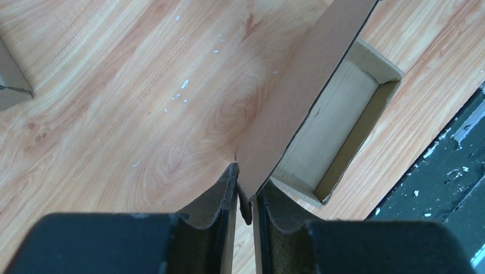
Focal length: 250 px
gripper advance to level with the box at pixel (15, 89) = 57 millimeters
